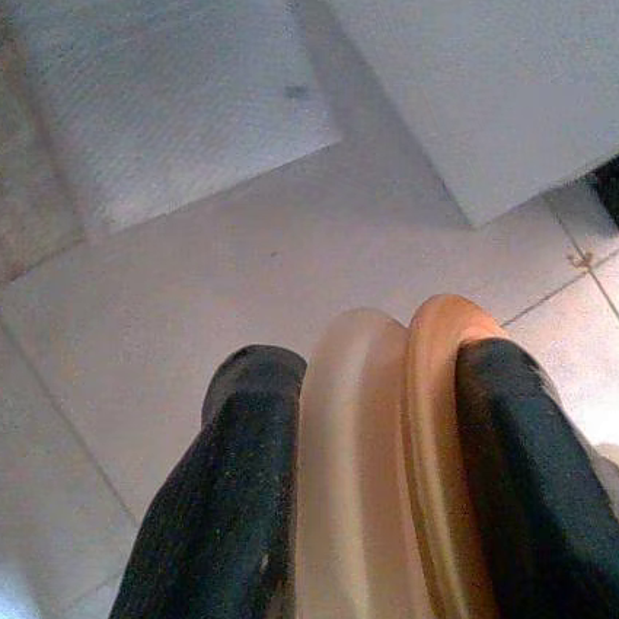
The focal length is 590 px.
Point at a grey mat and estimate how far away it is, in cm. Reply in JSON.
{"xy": [169, 95], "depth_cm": 64.4}
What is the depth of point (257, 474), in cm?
6.5
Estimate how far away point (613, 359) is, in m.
0.695
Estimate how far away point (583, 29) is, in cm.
32.4
